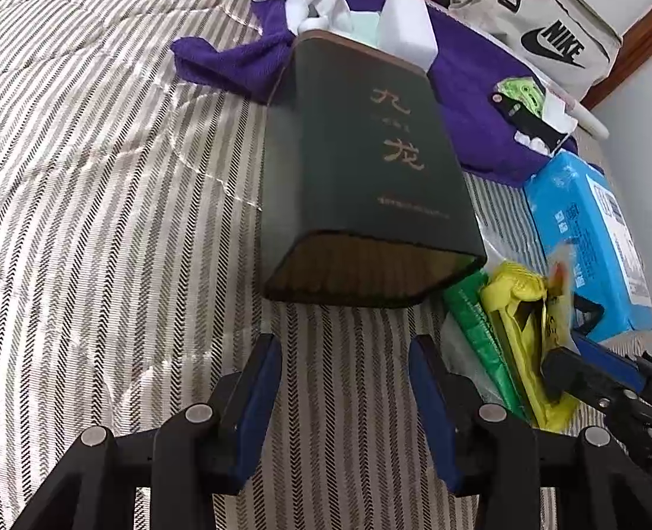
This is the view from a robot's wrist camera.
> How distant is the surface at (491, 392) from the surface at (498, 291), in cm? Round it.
6 centimeters
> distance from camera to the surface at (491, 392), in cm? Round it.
I'd say 18 centimeters.
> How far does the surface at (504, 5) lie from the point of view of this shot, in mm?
The camera is 354 millimeters from the surface at (504, 5).
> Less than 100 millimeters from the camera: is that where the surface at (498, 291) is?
nope
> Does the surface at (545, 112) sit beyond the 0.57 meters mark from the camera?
nope
